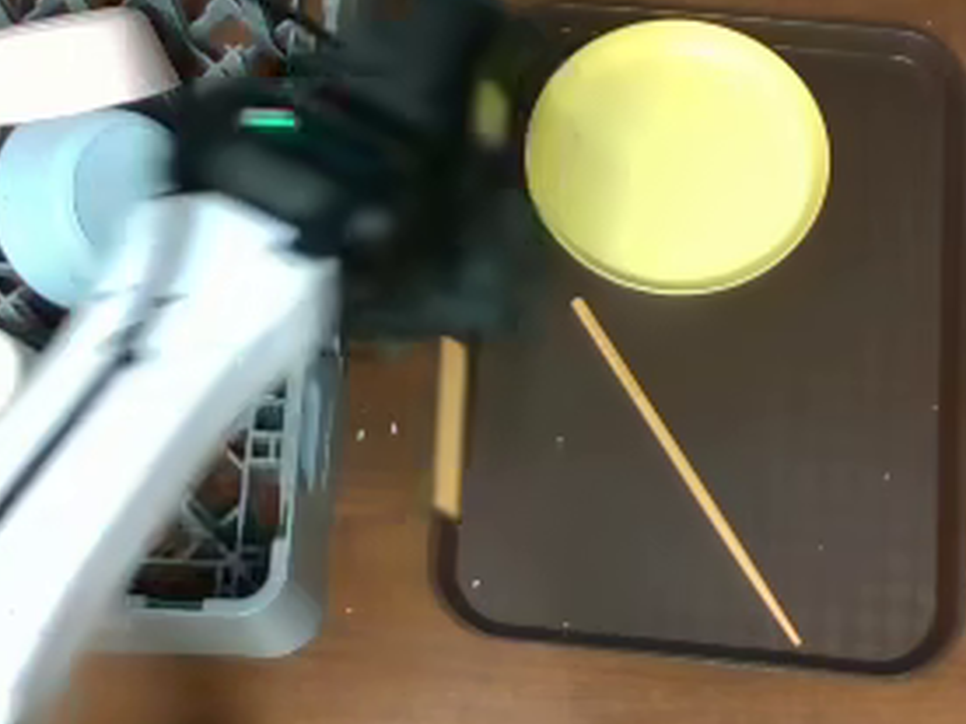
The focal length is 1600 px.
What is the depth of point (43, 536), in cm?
44.1
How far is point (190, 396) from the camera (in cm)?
47.8
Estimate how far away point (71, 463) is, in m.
0.45
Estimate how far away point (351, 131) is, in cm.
52.3
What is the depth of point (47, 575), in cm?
43.7
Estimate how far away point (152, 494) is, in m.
0.48
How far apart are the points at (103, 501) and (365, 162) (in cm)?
14.3
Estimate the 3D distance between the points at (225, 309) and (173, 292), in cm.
1.7
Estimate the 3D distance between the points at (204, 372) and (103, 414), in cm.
3.4
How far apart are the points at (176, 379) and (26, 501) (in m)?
0.06
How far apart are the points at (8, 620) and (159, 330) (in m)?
0.10
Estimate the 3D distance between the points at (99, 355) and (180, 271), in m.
0.04
